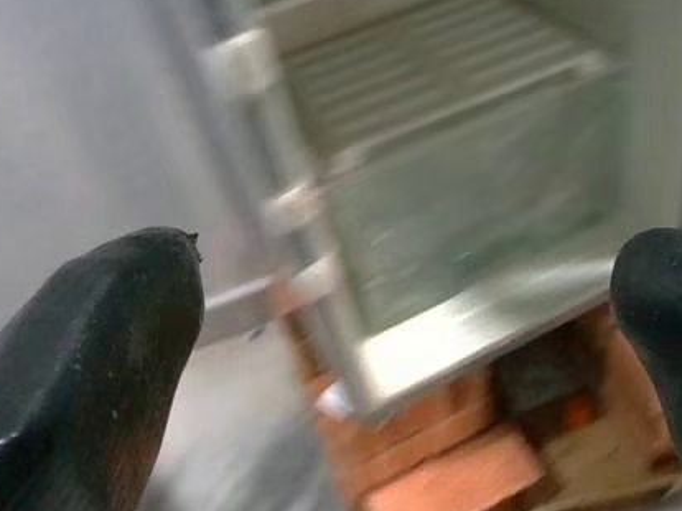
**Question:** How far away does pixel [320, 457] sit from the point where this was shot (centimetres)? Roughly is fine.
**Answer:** Approx. 96 cm

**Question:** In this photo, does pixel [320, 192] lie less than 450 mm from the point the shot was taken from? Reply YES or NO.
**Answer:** NO

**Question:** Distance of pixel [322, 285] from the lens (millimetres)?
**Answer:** Approx. 579 mm

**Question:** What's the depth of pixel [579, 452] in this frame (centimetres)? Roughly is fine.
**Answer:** Approx. 87 cm

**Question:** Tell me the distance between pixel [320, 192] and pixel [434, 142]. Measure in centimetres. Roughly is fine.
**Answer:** Approx. 12 cm

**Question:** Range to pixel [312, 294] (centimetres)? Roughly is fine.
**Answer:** Approx. 58 cm

